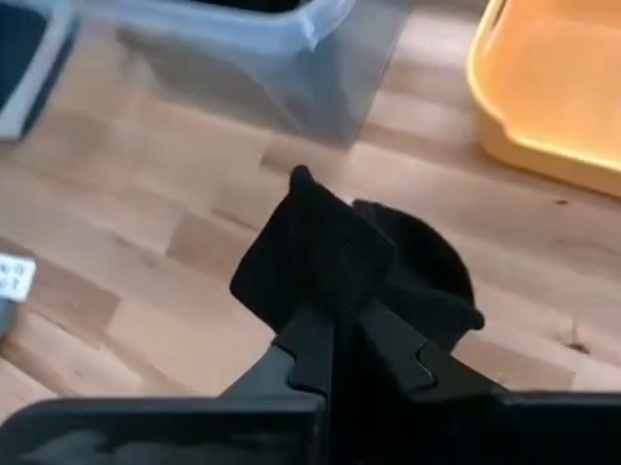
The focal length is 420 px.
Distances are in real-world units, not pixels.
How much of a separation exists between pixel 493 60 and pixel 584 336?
0.181m

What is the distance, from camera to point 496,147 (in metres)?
0.267

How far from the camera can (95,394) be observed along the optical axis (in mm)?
316

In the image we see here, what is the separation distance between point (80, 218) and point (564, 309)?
0.378 metres

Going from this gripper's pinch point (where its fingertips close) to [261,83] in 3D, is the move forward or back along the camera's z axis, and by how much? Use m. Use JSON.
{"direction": "forward", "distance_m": 0.146}

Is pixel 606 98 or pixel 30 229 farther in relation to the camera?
pixel 30 229

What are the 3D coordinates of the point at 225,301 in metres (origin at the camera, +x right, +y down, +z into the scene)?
(-0.063, 0.052, 0.311)

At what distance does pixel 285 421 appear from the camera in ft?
0.114

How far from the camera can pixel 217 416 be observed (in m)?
0.034

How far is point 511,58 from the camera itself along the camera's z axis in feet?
0.970

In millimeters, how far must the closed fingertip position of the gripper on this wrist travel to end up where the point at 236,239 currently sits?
224

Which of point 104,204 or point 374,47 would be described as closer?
point 374,47

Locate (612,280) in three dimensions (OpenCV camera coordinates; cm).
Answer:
(18.2, 2.9, 25.5)

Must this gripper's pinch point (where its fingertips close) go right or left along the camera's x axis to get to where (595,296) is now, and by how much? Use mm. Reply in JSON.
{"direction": "right", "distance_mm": 164}

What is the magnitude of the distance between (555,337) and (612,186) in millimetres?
96

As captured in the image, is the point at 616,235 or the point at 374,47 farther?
the point at 374,47

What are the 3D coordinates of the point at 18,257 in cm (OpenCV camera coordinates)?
(-26.2, 2.3, 36.8)

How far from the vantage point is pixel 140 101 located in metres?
0.384

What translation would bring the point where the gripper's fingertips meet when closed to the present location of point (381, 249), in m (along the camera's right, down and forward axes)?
(0.009, -0.015, -0.007)

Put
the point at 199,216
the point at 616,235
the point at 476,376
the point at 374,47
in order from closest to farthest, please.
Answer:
the point at 476,376 < the point at 616,235 < the point at 374,47 < the point at 199,216

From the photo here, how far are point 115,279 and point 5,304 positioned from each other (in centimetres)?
10.4

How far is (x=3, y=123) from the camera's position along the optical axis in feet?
1.257

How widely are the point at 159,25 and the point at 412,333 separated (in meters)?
0.194

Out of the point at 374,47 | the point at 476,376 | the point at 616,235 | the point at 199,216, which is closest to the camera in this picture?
the point at 476,376

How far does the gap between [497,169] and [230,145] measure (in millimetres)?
204

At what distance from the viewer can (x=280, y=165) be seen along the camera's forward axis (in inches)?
13.01

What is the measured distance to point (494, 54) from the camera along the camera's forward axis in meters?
0.267
